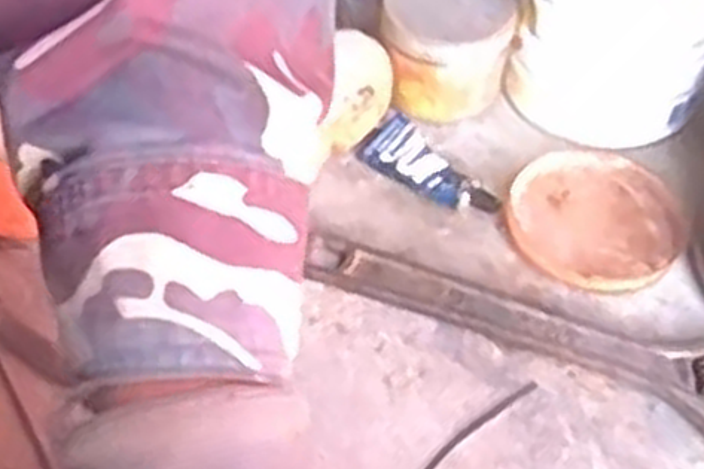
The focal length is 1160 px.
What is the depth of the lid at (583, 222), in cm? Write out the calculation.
Opposite edges: (502, 220), (683, 220)
Actual size: about 10.8 cm
Size in the image = 683 - 502 = 181 px
Distance = focal length * actual size / size in the image = 1160 * 10.8 / 181 = 69.2 cm
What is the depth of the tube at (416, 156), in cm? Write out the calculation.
Opposite edges: (381, 121), (495, 215)
Actual size: about 9.1 cm
Size in the image = sqrt((495 - 381)^2 + (215 - 121)^2) = 148 px
Distance = focal length * actual size / size in the image = 1160 * 9.1 / 148 = 71.3 cm
